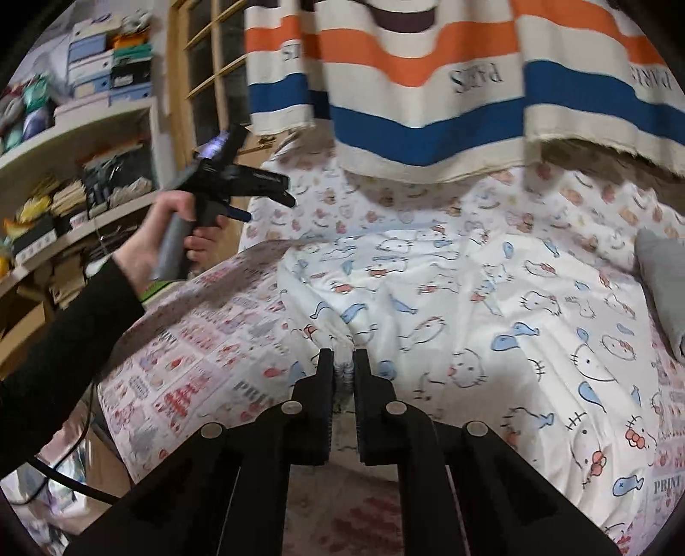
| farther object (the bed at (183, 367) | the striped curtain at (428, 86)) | striped curtain |
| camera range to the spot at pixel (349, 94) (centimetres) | 31.7 |
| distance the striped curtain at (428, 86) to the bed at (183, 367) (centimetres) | 45.4 |
